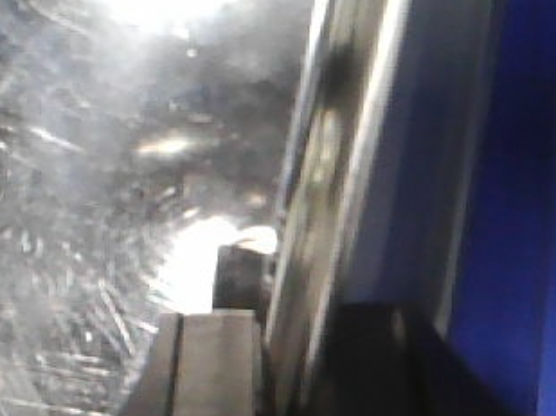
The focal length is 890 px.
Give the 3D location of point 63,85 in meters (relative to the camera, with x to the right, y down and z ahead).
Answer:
(-0.039, -0.022, 0.160)

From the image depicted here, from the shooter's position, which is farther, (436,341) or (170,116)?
(170,116)

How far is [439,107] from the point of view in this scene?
283 millimetres

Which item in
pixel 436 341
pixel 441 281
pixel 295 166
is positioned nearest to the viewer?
pixel 436 341

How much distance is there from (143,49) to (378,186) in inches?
5.11

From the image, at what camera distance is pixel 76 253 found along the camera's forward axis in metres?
0.16

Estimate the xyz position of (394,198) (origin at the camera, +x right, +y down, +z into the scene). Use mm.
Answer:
(35, -3, 271)

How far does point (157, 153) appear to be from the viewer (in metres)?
0.15

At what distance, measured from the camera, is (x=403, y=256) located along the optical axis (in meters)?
0.27

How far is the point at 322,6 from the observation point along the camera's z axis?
14.3cm

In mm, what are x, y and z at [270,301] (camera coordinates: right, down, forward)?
(-1, 14, 134)

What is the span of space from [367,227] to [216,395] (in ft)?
0.58

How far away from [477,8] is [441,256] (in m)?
0.09

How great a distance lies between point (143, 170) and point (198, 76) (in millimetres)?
19

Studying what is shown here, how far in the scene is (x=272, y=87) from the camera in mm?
148

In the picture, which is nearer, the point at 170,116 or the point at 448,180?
the point at 170,116

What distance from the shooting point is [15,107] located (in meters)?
0.16

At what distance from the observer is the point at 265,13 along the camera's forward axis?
0.485 ft

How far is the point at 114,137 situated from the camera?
0.16 meters

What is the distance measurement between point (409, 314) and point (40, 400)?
7.8 centimetres

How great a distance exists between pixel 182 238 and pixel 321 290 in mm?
48

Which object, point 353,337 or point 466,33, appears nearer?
point 353,337

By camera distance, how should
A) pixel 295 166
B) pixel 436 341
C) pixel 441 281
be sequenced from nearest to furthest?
pixel 436 341
pixel 295 166
pixel 441 281
